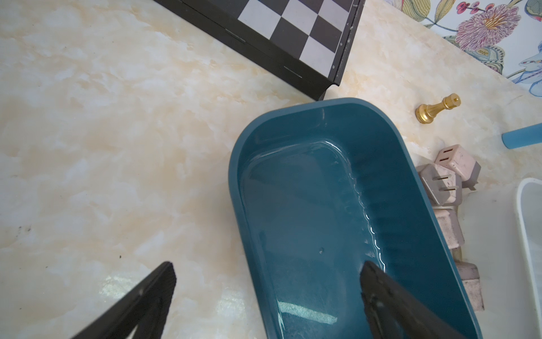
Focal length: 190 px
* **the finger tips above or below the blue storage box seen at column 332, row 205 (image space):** below
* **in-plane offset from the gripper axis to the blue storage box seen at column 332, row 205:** right by 2.7 in, down by 1.7 in
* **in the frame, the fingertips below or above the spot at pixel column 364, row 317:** above
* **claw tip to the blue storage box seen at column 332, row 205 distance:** 5.3 in
